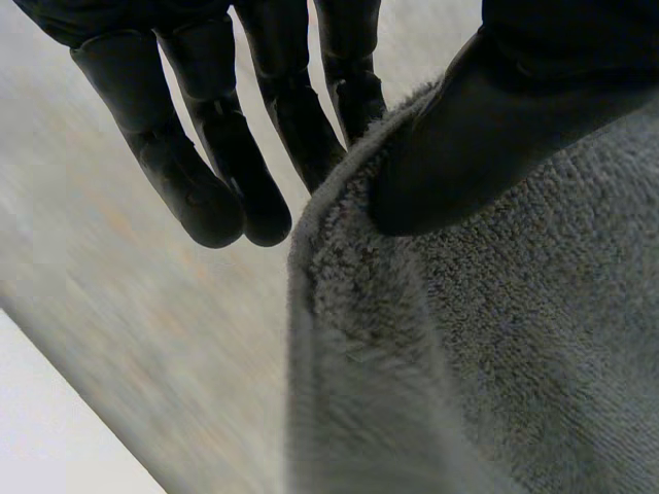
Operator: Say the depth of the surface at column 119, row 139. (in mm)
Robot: 677 mm
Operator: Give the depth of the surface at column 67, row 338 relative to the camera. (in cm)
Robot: 64.2 cm
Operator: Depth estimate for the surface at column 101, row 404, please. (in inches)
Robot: 25.1 in
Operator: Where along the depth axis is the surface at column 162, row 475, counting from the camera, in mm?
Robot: 638 mm
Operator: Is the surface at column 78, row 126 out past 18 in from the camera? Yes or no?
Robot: yes
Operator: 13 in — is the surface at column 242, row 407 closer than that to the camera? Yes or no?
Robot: no
